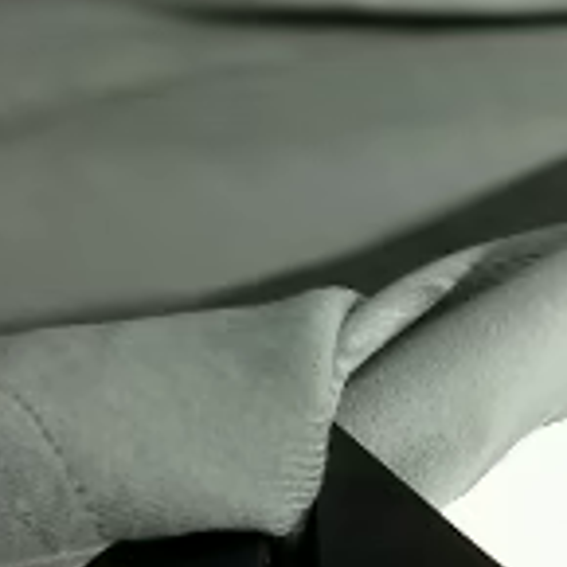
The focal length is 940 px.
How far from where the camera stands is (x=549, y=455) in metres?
0.335

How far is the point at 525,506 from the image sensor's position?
33.2 centimetres

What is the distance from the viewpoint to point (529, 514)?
0.335 meters

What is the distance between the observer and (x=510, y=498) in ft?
1.068
